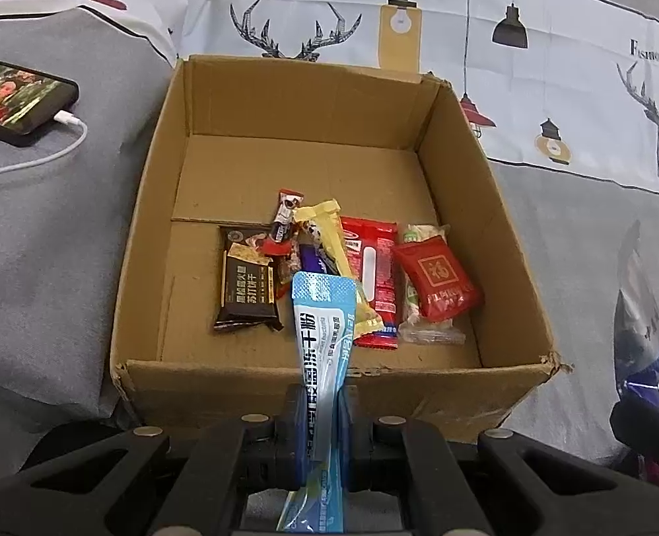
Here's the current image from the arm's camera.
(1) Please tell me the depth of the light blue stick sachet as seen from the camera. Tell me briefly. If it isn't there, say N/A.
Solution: 15.9 centimetres from the camera.
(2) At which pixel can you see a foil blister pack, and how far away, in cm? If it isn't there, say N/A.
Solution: N/A
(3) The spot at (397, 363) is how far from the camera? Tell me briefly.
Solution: 39.1 centimetres.
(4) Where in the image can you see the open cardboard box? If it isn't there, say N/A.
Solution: (477, 212)
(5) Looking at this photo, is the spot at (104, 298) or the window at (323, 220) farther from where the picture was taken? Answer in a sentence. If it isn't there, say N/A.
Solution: N/A
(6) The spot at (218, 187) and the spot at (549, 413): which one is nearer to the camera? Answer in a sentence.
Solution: The spot at (549, 413) is nearer the lens.
